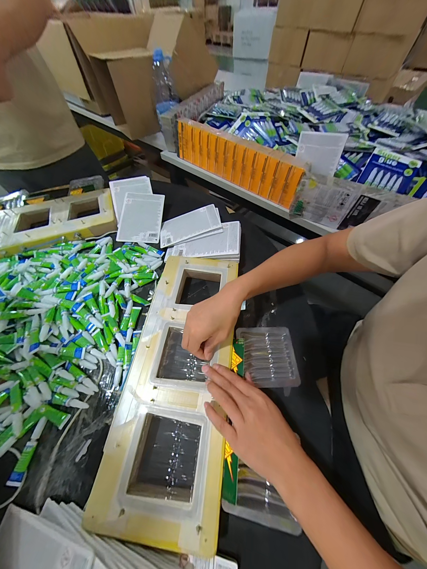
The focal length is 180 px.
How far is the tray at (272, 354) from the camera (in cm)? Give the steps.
Edges: (236, 329), (299, 384)
True size ≈ 15.7 cm
Size in the image = √((299 − 236)² + (384 − 329)²) = 84 px
Depth = focal length × true size / size in the image = 180 × 15.7 / 84 = 33.6 cm
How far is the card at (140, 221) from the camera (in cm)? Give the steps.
Edges: (139, 193), (139, 243)
True size ≈ 14.6 cm
Size in the image = 243 − 193 = 50 px
Depth = focal length × true size / size in the image = 180 × 14.6 / 50 = 52.6 cm
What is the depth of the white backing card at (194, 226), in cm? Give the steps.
Edges: (160, 237), (219, 216)
True size ≈ 17.6 cm
Size in the image = √((219 − 160)² + (237 − 216)²) = 63 px
Depth = focal length × true size / size in the image = 180 × 17.6 / 63 = 50.3 cm
